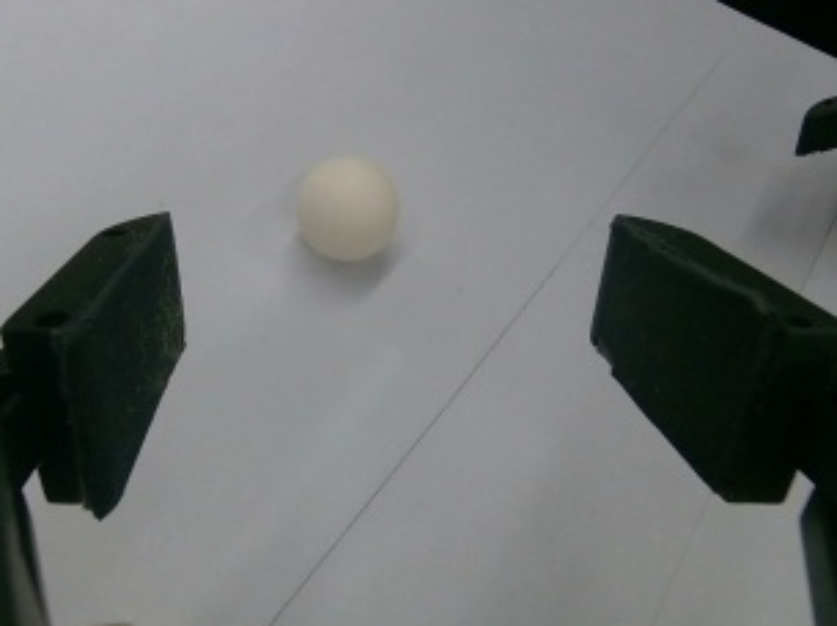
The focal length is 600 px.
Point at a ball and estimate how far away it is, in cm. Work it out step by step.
Position in the image: (347, 210)
Endpoints: (347, 157), (347, 262)
Span in pixels = 262 - 157 = 105 px
Real span ≈ 3.9 cm
Depth = focal length × real span / span in pixels = 600 × 3.9 / 105 = 22.3 cm
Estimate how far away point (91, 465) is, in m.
0.079
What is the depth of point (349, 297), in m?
0.234
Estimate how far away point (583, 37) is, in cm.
35.7
